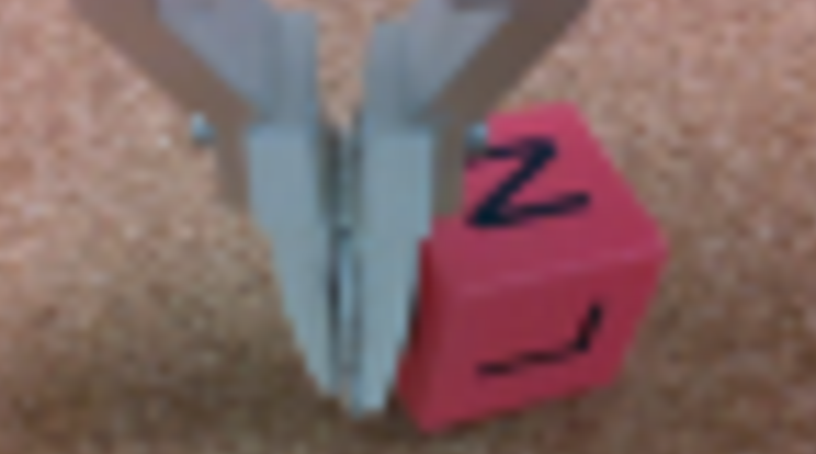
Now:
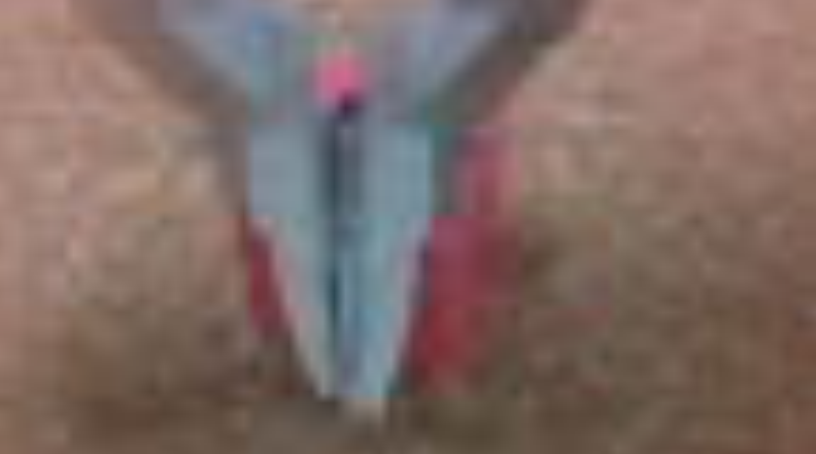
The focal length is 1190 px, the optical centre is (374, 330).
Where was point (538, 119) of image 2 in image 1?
out of view
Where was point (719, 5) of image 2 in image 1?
out of view
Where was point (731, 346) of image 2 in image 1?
out of view
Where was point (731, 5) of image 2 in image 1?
out of view
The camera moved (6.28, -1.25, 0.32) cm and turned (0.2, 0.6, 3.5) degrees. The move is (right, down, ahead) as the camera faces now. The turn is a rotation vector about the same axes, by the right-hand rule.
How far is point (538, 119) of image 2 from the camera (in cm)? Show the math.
Same point in image 1: out of view, so can't triangulate
Estimated depth: about 23.8 cm
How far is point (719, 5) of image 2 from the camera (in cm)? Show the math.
Same point in image 1: out of view, so can't triangulate
Estimated depth: about 25.4 cm
